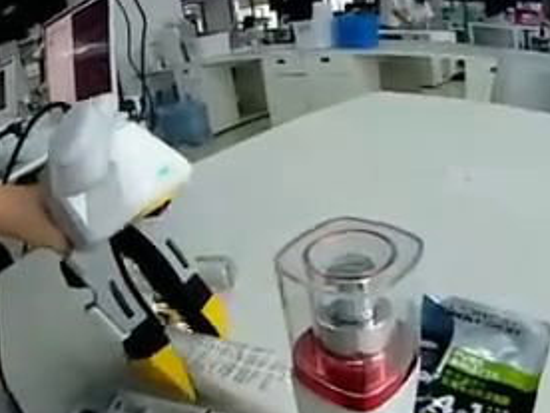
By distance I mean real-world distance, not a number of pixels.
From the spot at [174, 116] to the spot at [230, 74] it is sixty-nine centimetres.
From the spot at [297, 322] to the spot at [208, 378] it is sixteen centimetres.
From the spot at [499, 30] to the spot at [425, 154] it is three hundred centimetres.
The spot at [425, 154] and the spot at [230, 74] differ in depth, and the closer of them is the spot at [425, 154].
